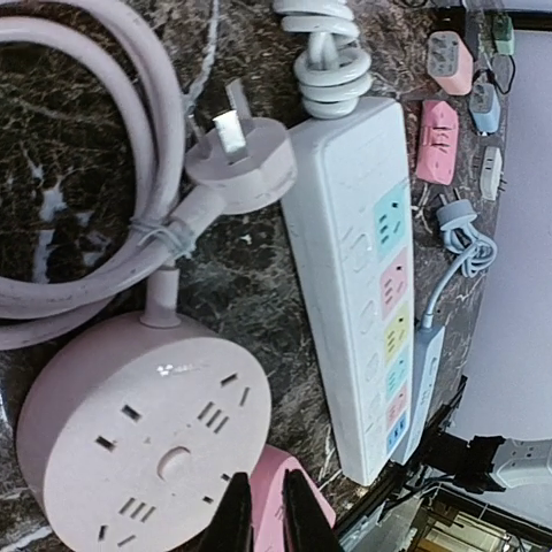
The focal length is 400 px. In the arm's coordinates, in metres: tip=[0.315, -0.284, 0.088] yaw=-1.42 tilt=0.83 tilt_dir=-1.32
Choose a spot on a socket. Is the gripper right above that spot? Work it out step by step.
Socket: pixel (143, 419)
Spot straight below the gripper: (168, 415)
Error right in the picture ≈ -0.009 m
Error up in the picture ≈ 0.003 m
Picture right, in the arm's axes = (cos(yaw), sin(yaw)) = (cos(-1.42), sin(-1.42)) = (0.150, -0.989)
Picture up, in the arm's axes = (-sin(yaw), cos(yaw)) = (0.989, 0.150)
Move = error right × picture right + error up × picture up = -0.009 × (0.150, -0.989) + 0.003 × (0.989, 0.150) = (0.002, 0.009) m
Target = tip + move = (0.315, -0.284) + (0.002, 0.009) = (0.317, -0.275) m
Length of the move = √(0.002² + 0.009²) = 0.009 m
Lined up (within 0.02 m)? 0.009 < 0.02, so yes
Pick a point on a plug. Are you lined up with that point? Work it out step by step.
Plug: pixel (242, 160)
Spot straight below the gripper: (168, 415)
Error right in the picture ≈ 0.036 m
Error up in the picture ≈ 0.075 m
Picture right, in the arm's axes = (cos(yaw), sin(yaw)) = (cos(-1.42), sin(-1.42)) = (0.150, -0.989)
Picture up, in the arm's axes = (-sin(yaw), cos(yaw)) = (0.989, 0.150)
Move = error right × picture right + error up × picture up = 0.036 × (0.150, -0.989) + 0.075 × (0.989, 0.150) = (0.080, -0.024) m
Target = tip + move = (0.315, -0.284) + (0.080, -0.024) = (0.395, -0.308) m
Length of the move = √(0.080² + (-0.024)²) = 0.084 m
Lined up (within 0.02 m)? 0.084 ≥ 0.02, so no
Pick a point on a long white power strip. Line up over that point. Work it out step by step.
Long white power strip: pixel (346, 206)
Spot straight below the gripper: (168, 415)
Error right in the picture ≈ 0.094 m
Error up in the picture ≈ 0.054 m
Picture right, in the arm's axes = (cos(yaw), sin(yaw)) = (cos(-1.42), sin(-1.42)) = (0.150, -0.989)
Picture up, in the arm's axes = (-sin(yaw), cos(yaw)) = (0.989, 0.150)
Move = error right × picture right + error up × picture up = 0.094 × (0.150, -0.989) + 0.054 × (0.989, 0.150) = (0.068, -0.085) m
Target = tip + move = (0.315, -0.284) + (0.068, -0.085) = (0.383, -0.369) m
Length of the move = √(0.068² + (-0.085)²) = 0.109 m
Lined up before moving (within 0.02 m)? 0.109 ≥ 0.02, so no
